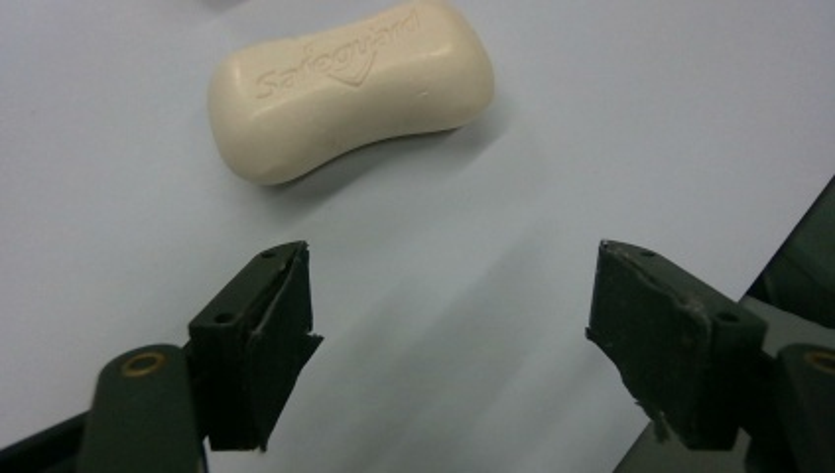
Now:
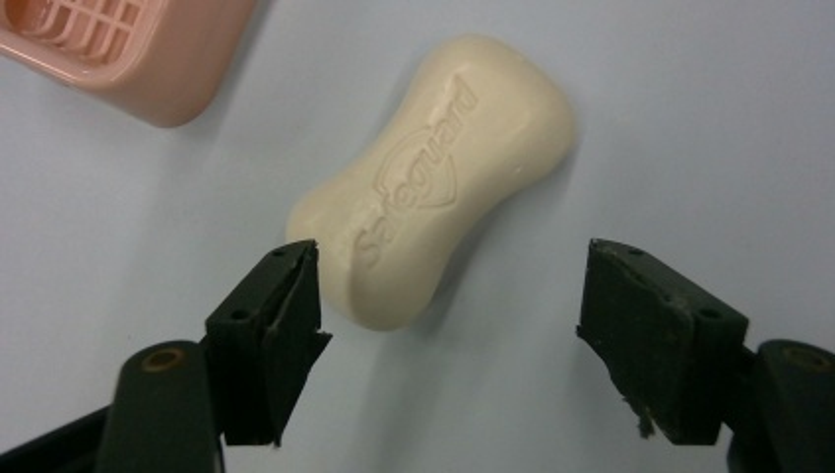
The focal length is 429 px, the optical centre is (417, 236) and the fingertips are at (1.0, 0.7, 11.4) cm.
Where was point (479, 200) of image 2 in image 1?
[381, 98]
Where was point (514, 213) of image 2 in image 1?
[404, 162]
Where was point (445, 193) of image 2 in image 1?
[355, 75]
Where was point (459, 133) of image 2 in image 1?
[392, 41]
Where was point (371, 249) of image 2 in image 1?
[270, 85]
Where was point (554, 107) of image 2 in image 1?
[474, 58]
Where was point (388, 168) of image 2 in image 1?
[323, 41]
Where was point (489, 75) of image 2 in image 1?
[437, 17]
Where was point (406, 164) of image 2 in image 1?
[338, 44]
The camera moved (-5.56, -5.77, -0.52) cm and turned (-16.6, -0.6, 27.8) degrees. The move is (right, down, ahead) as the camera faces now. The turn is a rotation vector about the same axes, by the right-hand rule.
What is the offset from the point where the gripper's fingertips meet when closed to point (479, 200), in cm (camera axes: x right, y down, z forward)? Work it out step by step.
Same point in image 1: (381, 98)
Lens distortion: small
Without the rotation = (381, 98) rotated by (16.6, 0.6, -27.8) degrees = (280, -13)
Disparity in y = -13 - 200 = -213 px
Pixels from centre = -13 - 236 = -249 px
Depth = (focal length * move down - pixels from centre * move ahead) / disparity = (429 * (-5.77) - (-249) * (-0.52)) / (-213) = (-2475.33 - 129.48) / (-213) = -2604.81 / (-213) = 12.2 cm
Right of the camera = (x - centre x) * depth / focal length = (479 - 417) * 12.2 / 429 = 1.8 cm
Down from the camera = (y - centre y) * depth / focal length = (200 - 236) * 12.2 / 429 = -1.0 cm
Offset = (right, down, depth) - fingertips = (1.8, -1.0, 12.2) - (1.0, 0.7, 11.4) = (0.8, -1.7, 0.8) cm
If I closed now, would that point be between the fingertips? maybe
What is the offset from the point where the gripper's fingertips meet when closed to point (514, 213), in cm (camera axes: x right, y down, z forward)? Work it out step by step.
Same point in image 1: (404, 162)
Lens distortion: small
Without the rotation = (404, 162) rotated by (16.6, 0.6, -27.8) degrees = (340, 44)
Disparity in x = 340 - 514 = -174 px
Pixels from centre = 340 - 417 = -77 px
Depth = (focal length * move right - pixels from centre * move ahead) / disparity = (429 * (-5.56) - (-77) * (-0.52)) / (-174) = (-2385.24 - 40.04) / (-174) = -2425.28 / (-174) = 13.9 cm
Right of the camera = (x - centre x) * depth / focal length = (514 - 417) * 13.9 / 429 = 3.1 cm
Down from the camera = (y - centre y) * depth / focal length = (213 - 236) * 13.9 / 429 = -0.7 cm
Offset = (right, down, depth) - fingertips = (3.1, -0.7, 13.9) - (1.0, 0.7, 11.4) = (2.1, -1.4, 2.5) cm
If I closed now, would that point be between the fingertips? no
